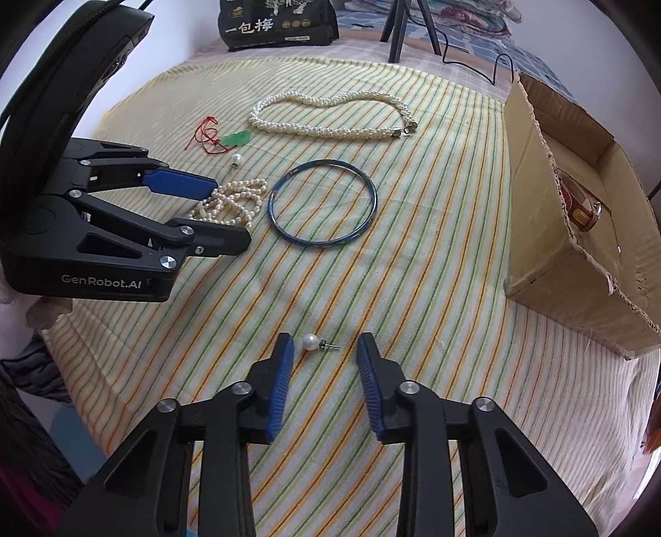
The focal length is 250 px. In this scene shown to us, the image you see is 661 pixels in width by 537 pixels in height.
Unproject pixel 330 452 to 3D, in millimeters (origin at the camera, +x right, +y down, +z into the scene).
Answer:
(2, 84, 99)

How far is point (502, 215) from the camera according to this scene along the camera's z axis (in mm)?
142

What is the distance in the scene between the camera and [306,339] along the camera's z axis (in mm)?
121

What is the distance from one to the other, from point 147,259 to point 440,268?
140 millimetres

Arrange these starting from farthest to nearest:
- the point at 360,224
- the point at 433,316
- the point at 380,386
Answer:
the point at 360,224, the point at 433,316, the point at 380,386

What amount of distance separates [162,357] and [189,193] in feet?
0.364

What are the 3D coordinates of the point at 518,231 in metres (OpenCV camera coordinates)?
(0.119, -0.027, 0.122)

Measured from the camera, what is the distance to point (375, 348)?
0.339 feet

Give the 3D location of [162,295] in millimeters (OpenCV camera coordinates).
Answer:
(-64, 8, 85)

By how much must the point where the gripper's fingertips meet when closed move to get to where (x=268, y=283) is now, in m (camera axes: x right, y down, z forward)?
(-0.032, -0.032, 0.006)

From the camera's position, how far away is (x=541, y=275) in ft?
0.298

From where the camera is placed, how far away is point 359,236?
0.467ft

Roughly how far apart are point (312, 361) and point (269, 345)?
0.023m

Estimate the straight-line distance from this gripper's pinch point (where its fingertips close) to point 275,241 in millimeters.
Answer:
66

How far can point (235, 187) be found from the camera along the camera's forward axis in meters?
0.165

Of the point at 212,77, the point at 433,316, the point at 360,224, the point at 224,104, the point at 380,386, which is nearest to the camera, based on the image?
the point at 380,386

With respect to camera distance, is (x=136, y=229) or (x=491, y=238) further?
(x=491, y=238)

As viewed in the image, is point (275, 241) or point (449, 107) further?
point (449, 107)

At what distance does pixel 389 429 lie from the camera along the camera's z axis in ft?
0.214

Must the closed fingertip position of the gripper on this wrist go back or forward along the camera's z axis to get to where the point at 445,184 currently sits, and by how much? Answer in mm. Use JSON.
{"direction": "forward", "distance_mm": 24}

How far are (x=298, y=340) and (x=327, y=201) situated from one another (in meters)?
0.086

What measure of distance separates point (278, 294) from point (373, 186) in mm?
89

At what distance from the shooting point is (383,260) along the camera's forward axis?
135mm

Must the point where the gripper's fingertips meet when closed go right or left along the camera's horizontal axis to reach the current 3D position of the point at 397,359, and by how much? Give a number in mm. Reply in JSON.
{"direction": "right", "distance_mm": 34}

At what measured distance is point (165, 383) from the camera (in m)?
0.115

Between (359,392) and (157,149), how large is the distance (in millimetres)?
289

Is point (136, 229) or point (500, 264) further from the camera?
point (500, 264)
